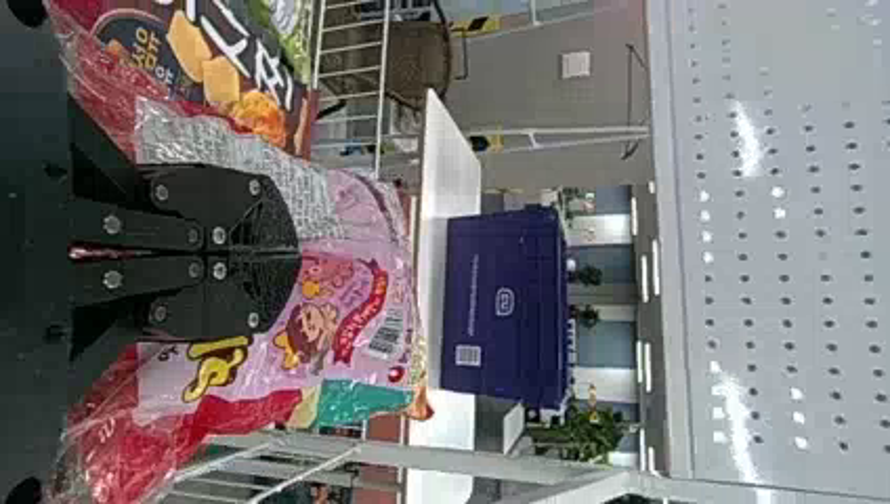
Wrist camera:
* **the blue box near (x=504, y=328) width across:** 1.1 feet
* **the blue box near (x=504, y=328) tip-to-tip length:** 1.6 feet
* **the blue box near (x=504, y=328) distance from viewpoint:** 4.0 feet
